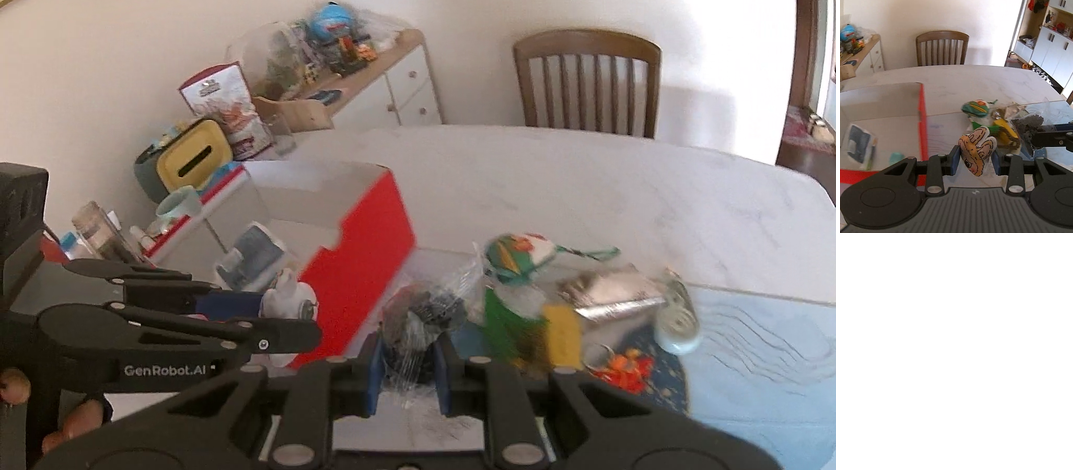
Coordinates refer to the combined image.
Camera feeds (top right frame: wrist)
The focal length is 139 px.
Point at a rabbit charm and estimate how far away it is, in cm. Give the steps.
Position in the image: (977, 149)
Endpoints: (962, 160), (997, 142)
Size in pixels = √((997 - 962)² + (160 - 142)²) = 39 px
Real size ≈ 3.8 cm
Distance from the camera = focal length · real size / size in pixels = 139 · 3.8 / 39 = 13.5 cm
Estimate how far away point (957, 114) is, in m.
0.408
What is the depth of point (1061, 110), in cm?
52.6
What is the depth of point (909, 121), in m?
0.353
